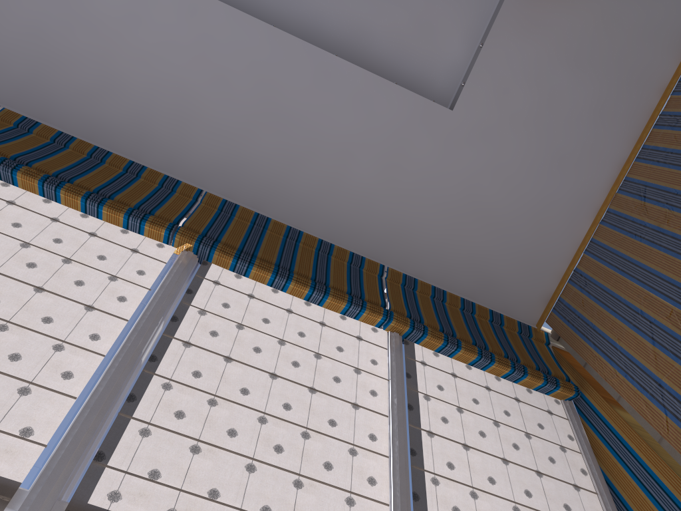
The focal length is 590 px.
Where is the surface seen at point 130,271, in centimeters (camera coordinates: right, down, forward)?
(-133, 6, 351)

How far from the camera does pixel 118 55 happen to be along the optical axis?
4288 millimetres

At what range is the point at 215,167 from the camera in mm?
4544

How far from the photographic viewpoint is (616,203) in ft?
15.2

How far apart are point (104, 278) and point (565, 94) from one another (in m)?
3.56

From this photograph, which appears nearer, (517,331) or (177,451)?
(177,451)

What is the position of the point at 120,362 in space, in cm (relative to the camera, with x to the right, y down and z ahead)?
(-113, 49, 286)

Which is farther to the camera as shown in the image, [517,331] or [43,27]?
[517,331]

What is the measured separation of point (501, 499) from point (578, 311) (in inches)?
73.3

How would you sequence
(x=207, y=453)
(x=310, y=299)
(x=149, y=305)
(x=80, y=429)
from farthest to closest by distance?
(x=310, y=299) > (x=149, y=305) > (x=207, y=453) > (x=80, y=429)

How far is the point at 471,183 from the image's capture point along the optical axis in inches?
185

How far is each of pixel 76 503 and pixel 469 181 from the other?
3508mm

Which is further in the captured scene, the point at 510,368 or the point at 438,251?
the point at 438,251

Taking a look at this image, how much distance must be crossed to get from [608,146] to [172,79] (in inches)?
134

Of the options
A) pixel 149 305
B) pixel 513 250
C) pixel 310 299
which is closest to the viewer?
pixel 149 305

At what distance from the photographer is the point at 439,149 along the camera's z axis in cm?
461

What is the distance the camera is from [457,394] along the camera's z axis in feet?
12.8

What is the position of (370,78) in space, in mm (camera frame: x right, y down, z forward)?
(131, -1379, 4434)

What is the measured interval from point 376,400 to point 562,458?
1.32m

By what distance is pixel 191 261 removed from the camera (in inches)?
150

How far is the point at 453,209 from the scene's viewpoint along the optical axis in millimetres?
4746

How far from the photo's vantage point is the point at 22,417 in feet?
8.02

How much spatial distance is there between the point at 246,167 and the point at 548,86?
241 cm
